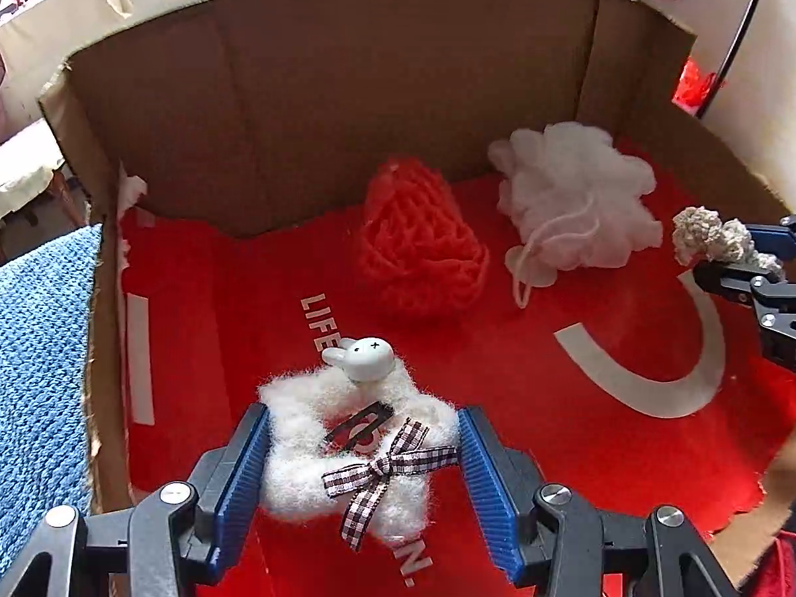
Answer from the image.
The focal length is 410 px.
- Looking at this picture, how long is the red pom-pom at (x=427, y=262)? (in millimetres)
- 70 mm.
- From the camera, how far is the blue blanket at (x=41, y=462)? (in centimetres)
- 14.8 cm.
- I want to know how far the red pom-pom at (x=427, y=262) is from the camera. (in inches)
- 6.4 in.
